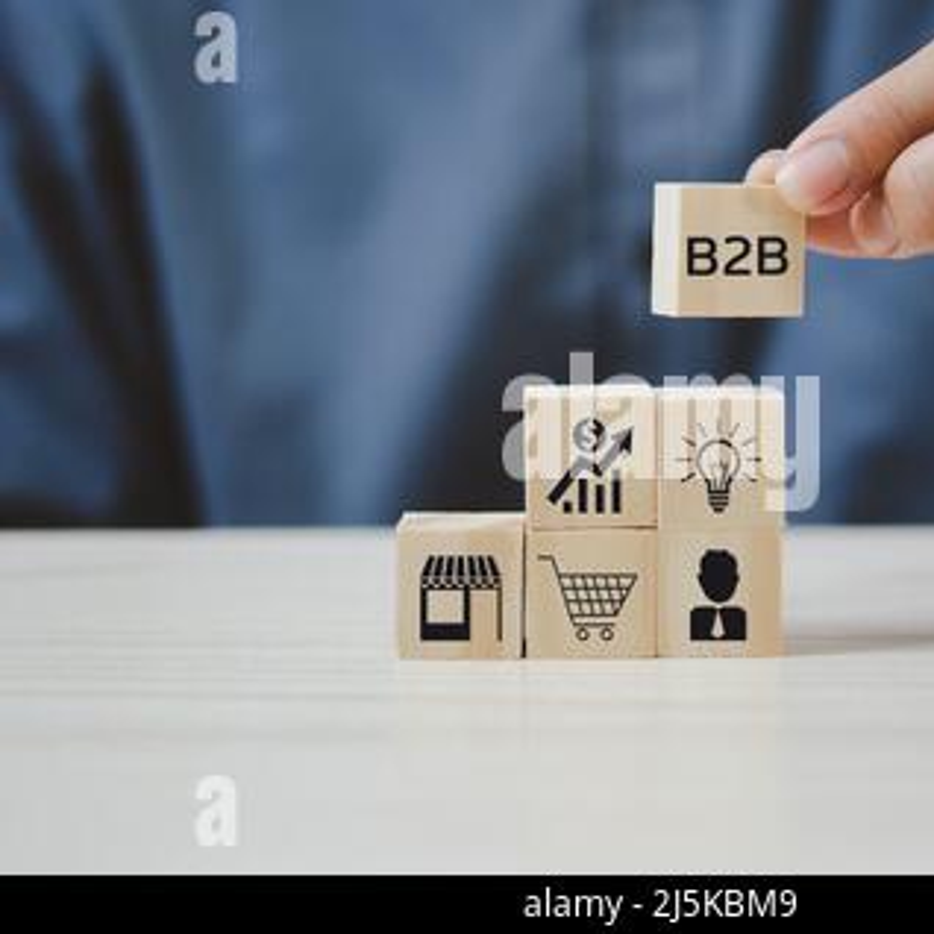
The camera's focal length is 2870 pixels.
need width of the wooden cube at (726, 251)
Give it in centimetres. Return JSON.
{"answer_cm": 2.9}

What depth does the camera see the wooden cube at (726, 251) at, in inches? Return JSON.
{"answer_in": 24.9}

